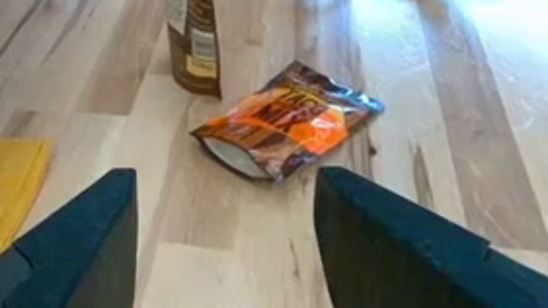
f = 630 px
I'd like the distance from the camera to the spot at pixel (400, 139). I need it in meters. 0.453 m
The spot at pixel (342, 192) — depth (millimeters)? 97 mm
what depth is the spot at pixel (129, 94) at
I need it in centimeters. 46.9 cm
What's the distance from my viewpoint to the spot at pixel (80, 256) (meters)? 0.071 m
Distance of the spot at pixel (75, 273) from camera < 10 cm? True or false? True
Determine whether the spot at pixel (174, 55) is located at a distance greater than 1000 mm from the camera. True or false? False
